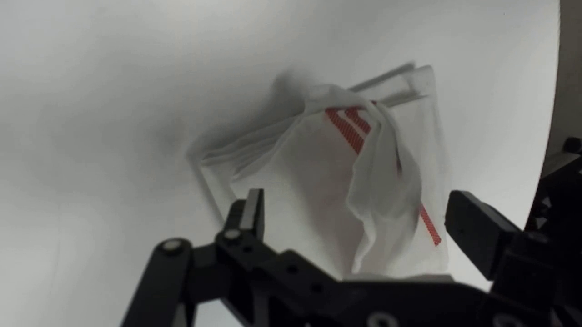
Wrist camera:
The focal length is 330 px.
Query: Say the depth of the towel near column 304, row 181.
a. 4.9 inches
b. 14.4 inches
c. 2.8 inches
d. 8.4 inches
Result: d
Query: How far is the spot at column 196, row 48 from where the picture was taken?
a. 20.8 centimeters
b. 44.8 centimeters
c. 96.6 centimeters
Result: a
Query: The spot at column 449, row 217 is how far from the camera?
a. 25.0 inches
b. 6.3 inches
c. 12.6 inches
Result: b
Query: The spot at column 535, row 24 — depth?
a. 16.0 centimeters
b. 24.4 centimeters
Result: b
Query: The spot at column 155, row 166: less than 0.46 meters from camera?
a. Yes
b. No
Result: a
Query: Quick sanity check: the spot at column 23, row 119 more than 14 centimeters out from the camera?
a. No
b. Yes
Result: b
